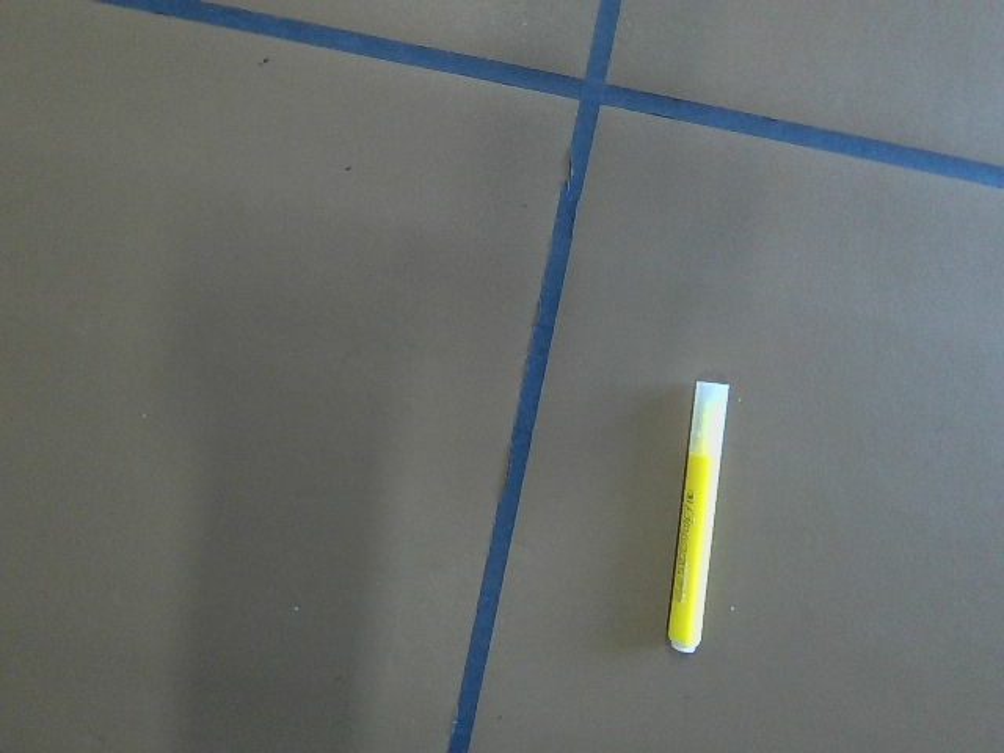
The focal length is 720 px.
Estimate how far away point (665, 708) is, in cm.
36.5
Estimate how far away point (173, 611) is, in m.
0.359
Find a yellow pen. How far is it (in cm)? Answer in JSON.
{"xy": [695, 518], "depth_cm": 35.4}
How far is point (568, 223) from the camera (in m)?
0.356
